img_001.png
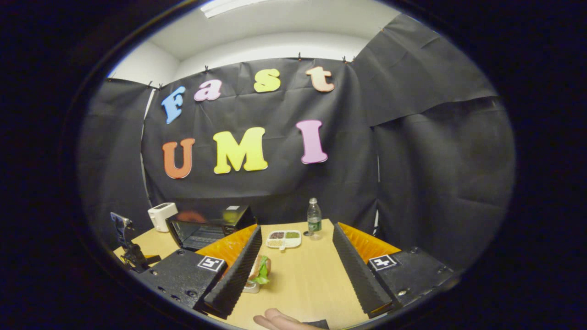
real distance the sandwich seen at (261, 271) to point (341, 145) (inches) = 34
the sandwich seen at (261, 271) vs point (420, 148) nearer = sandwich seen at (261, 271)
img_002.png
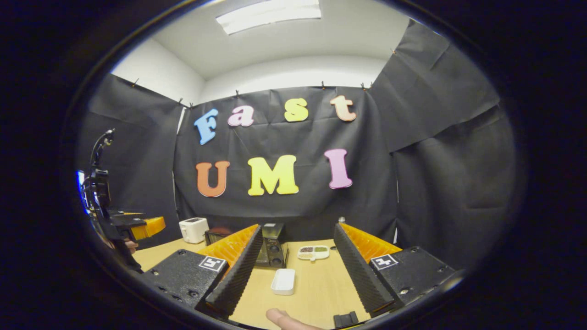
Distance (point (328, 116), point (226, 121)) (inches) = 33
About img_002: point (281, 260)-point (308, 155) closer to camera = point (281, 260)
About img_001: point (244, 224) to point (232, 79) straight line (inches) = 43
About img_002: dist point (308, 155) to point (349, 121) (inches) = 18
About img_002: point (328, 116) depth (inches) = 42
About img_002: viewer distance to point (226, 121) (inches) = 43
